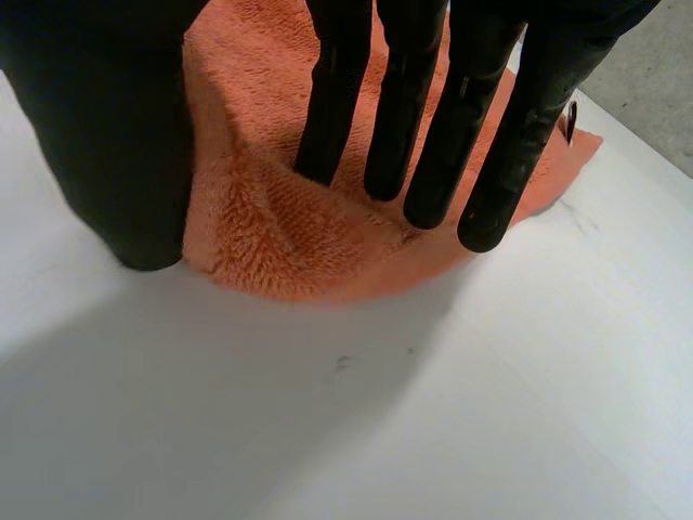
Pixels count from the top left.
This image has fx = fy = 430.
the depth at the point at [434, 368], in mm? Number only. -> 134
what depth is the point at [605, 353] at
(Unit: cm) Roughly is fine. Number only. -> 18
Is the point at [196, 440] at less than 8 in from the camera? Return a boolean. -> true
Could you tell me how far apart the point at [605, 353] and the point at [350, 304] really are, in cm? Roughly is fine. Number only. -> 12
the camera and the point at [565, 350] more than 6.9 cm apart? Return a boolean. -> true
